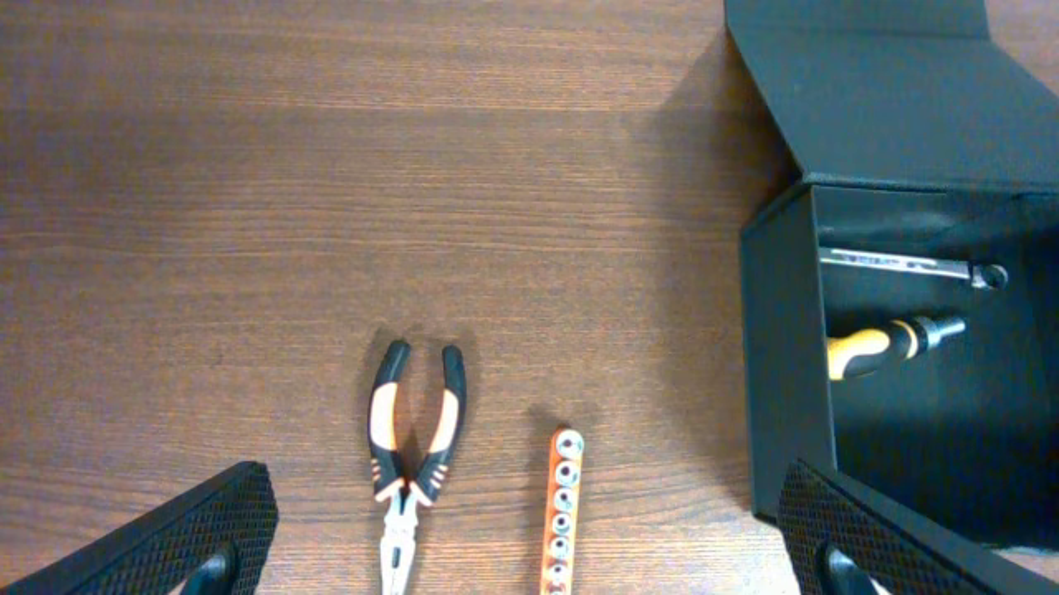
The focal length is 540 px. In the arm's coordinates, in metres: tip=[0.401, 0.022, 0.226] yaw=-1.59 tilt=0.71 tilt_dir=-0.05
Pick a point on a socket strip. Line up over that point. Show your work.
Socket strip: pixel (568, 443)
Going straight down, the gripper lands at: (517, 450)
Gap right in the picture ≈ 0.029 m
Gap up in the picture ≈ 0.005 m
Picture right, in the arm's axes = (cos(yaw), sin(yaw)) = (cos(-1.59), sin(-1.59)) = (-0.019, -1.000)
Picture up, in the arm's axes = (-sin(yaw), cos(yaw)) = (1.000, -0.019)
Move = gap right × picture right + gap up × picture up = 0.029 × (-0.019, -1.000) + 0.005 × (1.000, -0.019) = (0.004, -0.029) m
Target = tip + move = (0.401, 0.022) + (0.004, -0.029) = (0.405, -0.007) m
Length of the move = √(0.004² + (-0.029)²) = 0.029 m
Already lined up (within 0.02 m)? 0.029 ≥ 0.02, so no
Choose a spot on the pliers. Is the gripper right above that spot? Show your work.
Pliers: pixel (414, 493)
Going straight down, the gripper lands at: (517, 450)
Gap right in the picture ≈ -0.058 m
Gap up in the picture ≈ -0.023 m
Picture right, in the arm's axes = (cos(yaw), sin(yaw)) = (cos(-1.59), sin(-1.59)) = (-0.019, -1.000)
Picture up, in the arm's axes = (-sin(yaw), cos(yaw)) = (1.000, -0.019)
Move = gap right × picture right + gap up × picture up = -0.058 × (-0.019, -1.000) + (-0.023) × (1.000, -0.019) = (-0.022, 0.058) m
Target = tip + move = (0.401, 0.022) + (-0.022, 0.058) = (0.379, 0.080) m
Length of the move = √((-0.022)² + 0.058²) = 0.062 m
Lined up (within 0.02 m)? 0.062 ≥ 0.02, so no
